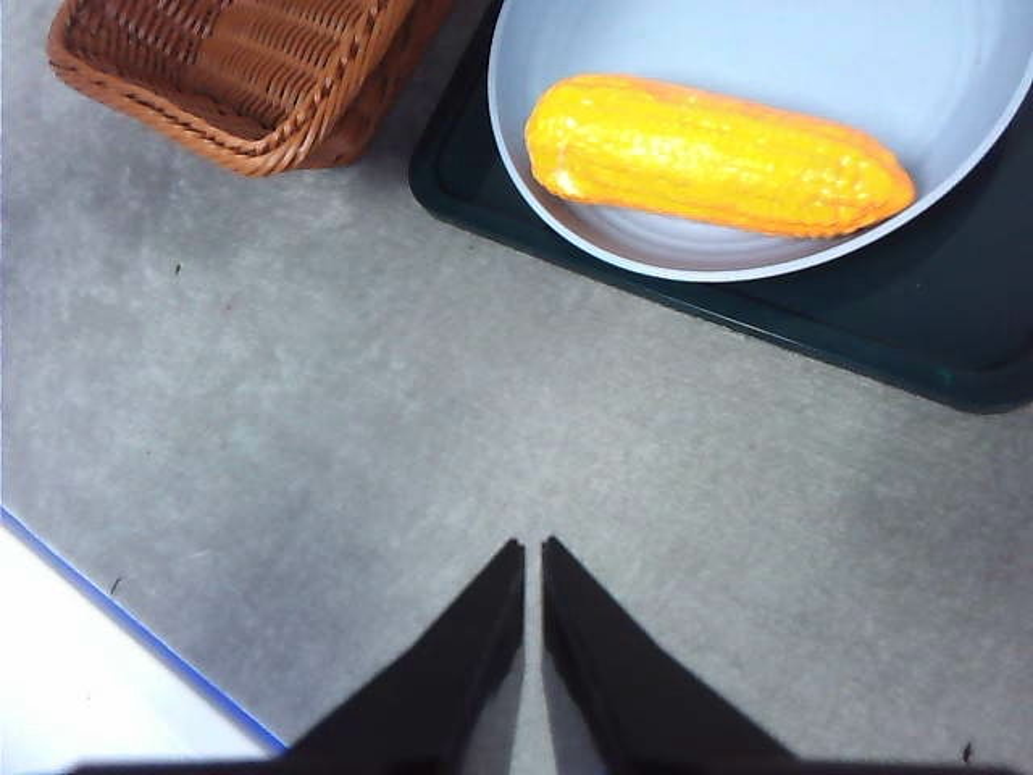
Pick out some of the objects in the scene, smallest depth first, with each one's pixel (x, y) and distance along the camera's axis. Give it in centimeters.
- black tray: [940, 309], 24.6 cm
- yellow corn cob: [623, 141], 25.4 cm
- light blue bowl: [938, 83], 26.1 cm
- brown wicker basket: [254, 87], 38.8 cm

